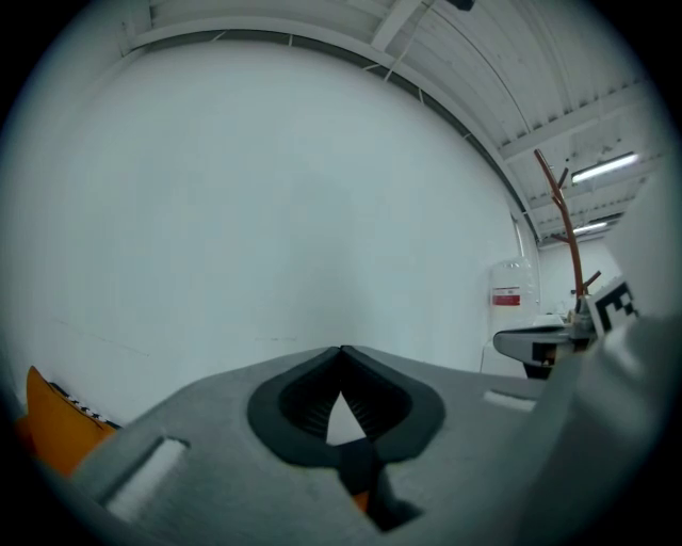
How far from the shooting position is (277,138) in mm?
403

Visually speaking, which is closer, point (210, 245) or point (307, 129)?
point (210, 245)

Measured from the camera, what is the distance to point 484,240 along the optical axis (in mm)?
821

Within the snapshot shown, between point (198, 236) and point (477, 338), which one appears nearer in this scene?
point (198, 236)

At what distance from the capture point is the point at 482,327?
695 mm

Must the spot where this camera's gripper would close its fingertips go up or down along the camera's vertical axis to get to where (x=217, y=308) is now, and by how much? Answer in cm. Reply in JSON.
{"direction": "down", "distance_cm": 3.4}

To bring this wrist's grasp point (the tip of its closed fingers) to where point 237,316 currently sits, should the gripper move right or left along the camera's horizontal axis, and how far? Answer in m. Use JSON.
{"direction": "left", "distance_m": 0.239}

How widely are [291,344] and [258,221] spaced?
30.9cm

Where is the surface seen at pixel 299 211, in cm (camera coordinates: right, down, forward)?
(-10.7, -15.2, 40.2)

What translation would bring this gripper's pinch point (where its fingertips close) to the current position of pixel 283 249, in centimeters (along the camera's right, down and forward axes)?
(-14.5, -10.3, 26.6)

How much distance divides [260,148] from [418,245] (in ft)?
1.999

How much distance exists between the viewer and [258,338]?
326mm

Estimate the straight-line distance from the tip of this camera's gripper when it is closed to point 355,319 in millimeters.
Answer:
323

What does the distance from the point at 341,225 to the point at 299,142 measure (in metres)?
0.315

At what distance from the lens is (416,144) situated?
68.2cm

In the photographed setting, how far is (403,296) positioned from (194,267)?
0.577 m

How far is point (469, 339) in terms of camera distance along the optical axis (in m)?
0.631

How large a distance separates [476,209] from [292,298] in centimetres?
122.3

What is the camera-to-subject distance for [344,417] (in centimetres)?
36.7

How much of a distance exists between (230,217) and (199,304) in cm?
21.6

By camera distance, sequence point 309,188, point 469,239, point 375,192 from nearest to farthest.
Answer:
1. point 309,188
2. point 375,192
3. point 469,239

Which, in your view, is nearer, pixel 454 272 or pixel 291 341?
pixel 291 341

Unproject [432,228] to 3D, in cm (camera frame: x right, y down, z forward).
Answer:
(37.6, -16.8, 60.0)

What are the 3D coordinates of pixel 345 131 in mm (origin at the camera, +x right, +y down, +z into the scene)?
(20, -532, 509)

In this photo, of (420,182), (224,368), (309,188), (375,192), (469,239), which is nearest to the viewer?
(224,368)

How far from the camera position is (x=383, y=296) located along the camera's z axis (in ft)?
1.518

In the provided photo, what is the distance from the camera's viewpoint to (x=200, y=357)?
0.876ft
